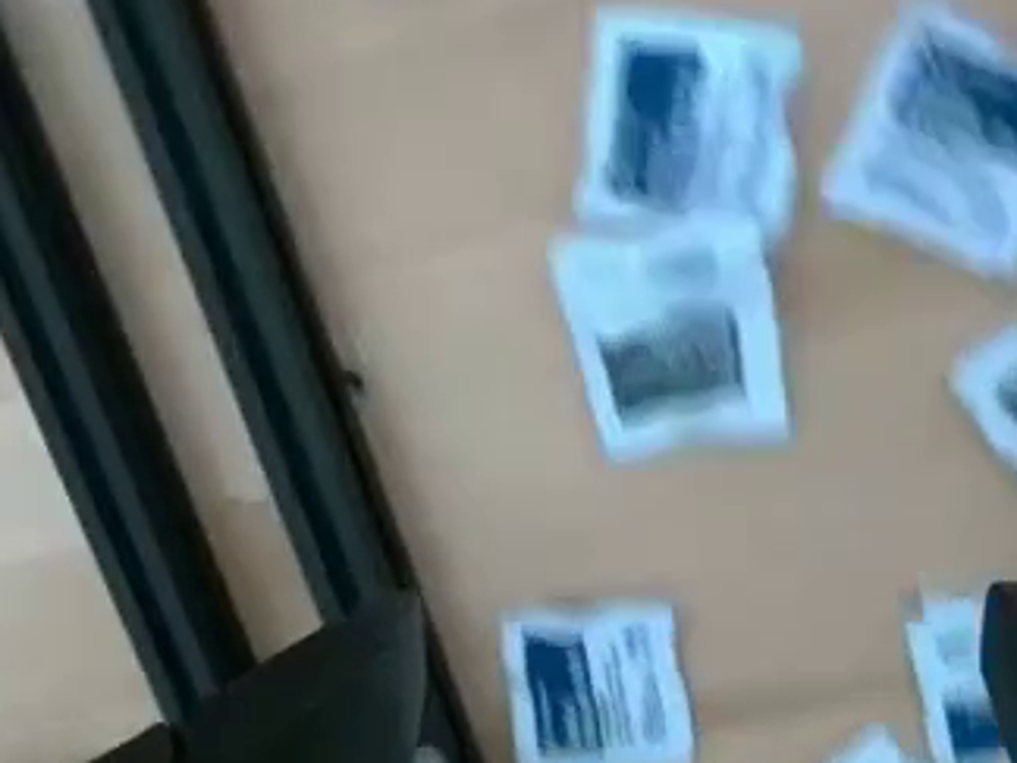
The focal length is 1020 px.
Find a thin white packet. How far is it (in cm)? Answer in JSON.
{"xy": [591, 654], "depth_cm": 26.3}
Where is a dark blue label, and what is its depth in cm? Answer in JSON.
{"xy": [654, 139], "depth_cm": 23.0}
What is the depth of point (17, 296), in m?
0.246
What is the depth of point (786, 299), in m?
0.236
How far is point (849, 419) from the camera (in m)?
0.241
